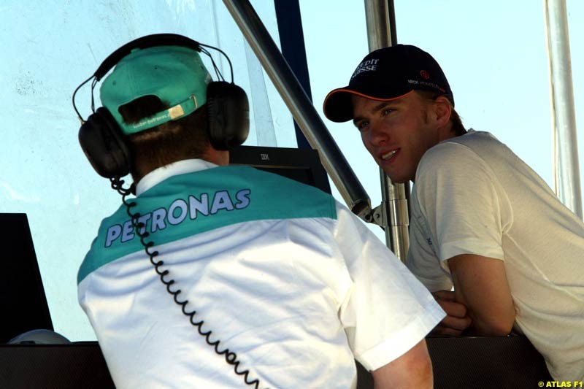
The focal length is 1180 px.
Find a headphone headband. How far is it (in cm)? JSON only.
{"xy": [144, 45], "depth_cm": 160.7}
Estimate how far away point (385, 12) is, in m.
2.76
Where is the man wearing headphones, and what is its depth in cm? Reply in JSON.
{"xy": [233, 253], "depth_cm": 142.6}
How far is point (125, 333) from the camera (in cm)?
146.4
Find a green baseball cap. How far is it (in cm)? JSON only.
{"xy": [159, 82], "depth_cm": 153.3}
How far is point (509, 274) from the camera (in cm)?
198.6
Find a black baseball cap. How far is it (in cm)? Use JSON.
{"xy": [388, 79], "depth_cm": 224.2}
